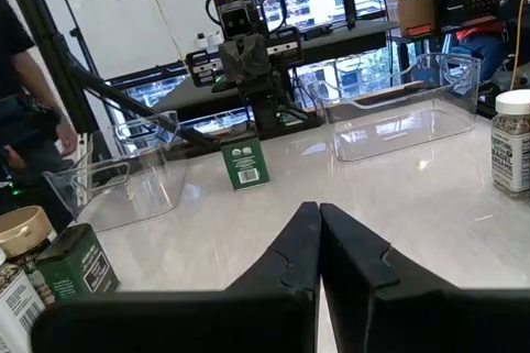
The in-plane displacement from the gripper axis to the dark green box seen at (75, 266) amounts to 20 cm left and 15 cm down.
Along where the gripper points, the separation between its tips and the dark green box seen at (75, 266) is 17 cm.
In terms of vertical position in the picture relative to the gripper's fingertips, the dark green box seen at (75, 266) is further down.
